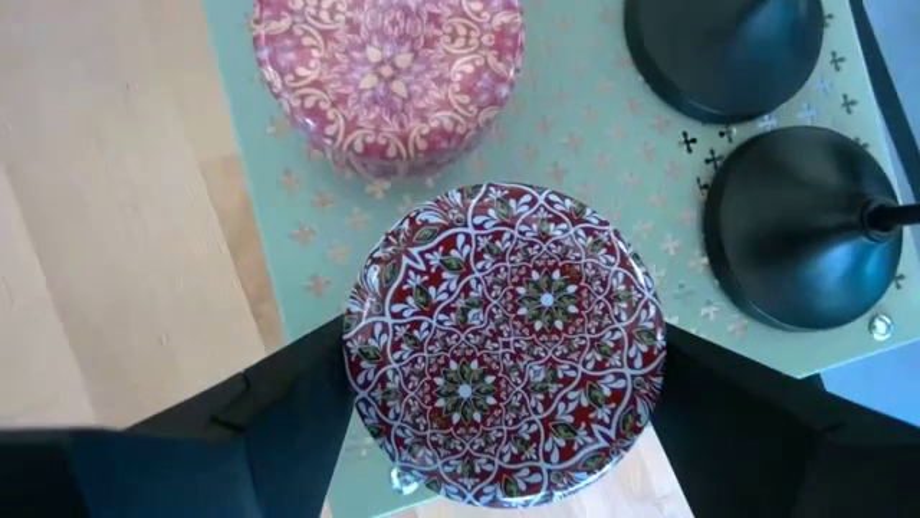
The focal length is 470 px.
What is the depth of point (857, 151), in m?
0.150
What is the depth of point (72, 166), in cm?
25.2
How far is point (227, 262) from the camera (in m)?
0.261
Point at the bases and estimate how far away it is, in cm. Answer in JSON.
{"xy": [794, 229], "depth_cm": 14.5}
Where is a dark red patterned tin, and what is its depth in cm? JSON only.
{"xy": [506, 346], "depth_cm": 8.6}
